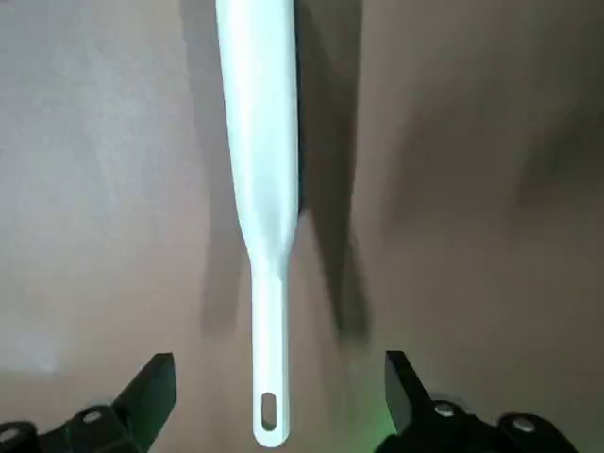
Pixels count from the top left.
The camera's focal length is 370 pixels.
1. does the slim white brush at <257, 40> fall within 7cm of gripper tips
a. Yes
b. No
b
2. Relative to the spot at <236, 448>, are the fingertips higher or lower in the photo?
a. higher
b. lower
a
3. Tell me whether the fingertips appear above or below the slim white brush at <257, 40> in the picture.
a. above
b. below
b
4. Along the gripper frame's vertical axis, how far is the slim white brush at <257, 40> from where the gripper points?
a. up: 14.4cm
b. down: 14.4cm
a
